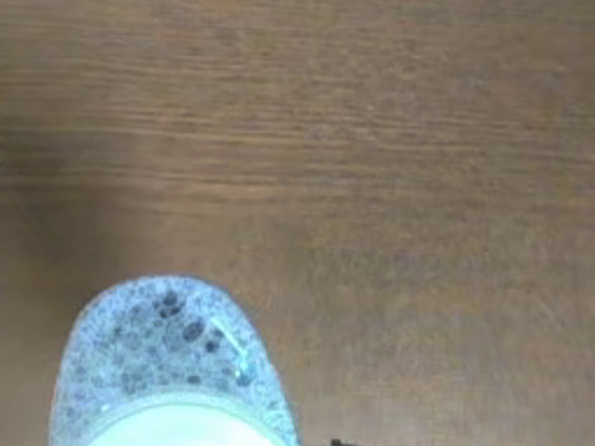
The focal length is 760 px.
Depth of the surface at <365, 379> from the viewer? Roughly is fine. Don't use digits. thirty-one centimetres
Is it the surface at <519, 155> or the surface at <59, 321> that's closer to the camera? the surface at <59, 321>
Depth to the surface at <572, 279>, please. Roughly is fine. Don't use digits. thirty-four centimetres
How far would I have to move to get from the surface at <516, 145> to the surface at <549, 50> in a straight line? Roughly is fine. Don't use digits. four centimetres
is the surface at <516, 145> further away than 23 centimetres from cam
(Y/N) Y
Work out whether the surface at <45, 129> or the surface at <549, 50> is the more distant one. the surface at <549, 50>
